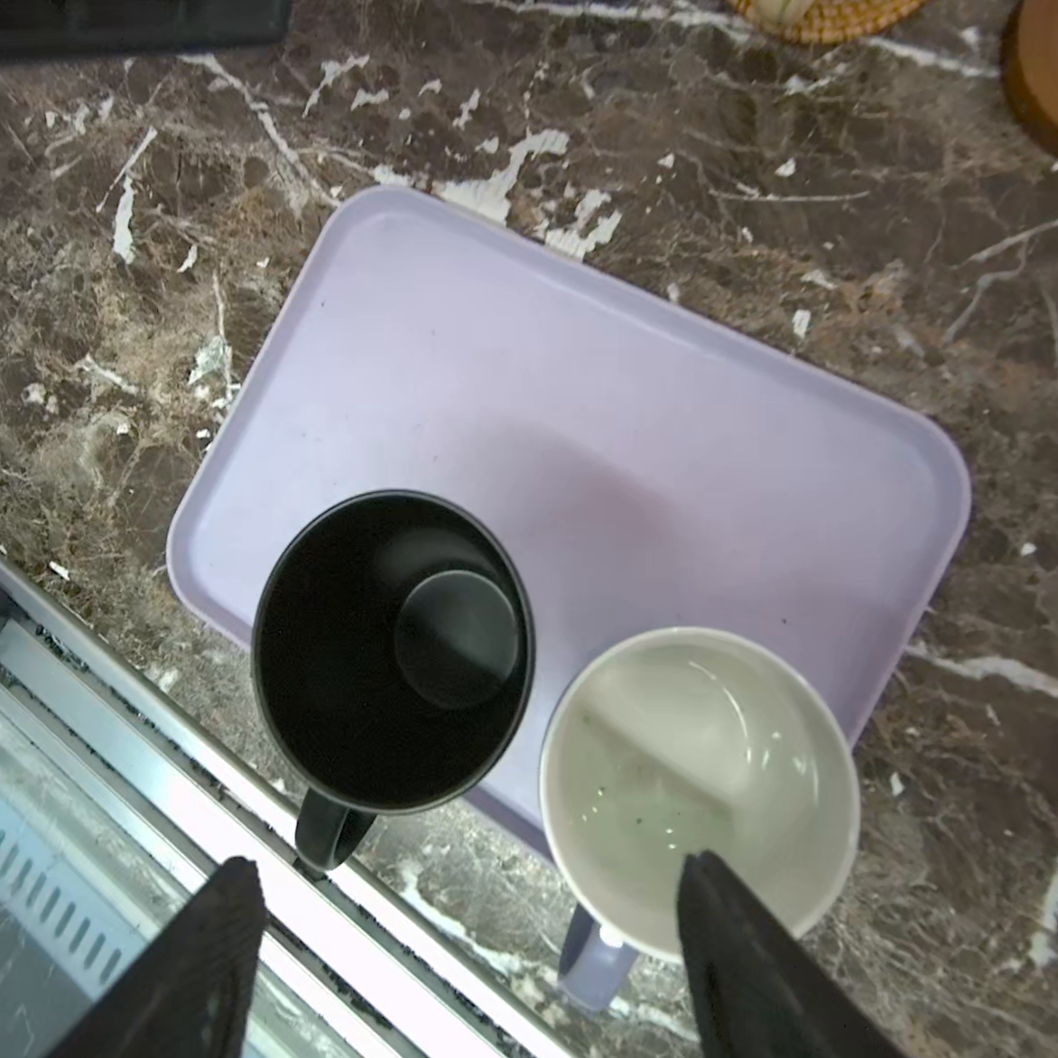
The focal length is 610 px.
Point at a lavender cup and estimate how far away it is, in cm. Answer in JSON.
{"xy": [699, 778], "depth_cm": 24.8}
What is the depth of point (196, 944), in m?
0.074
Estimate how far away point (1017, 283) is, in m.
0.250
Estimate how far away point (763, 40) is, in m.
0.284
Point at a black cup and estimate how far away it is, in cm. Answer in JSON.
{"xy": [392, 647], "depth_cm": 27.4}
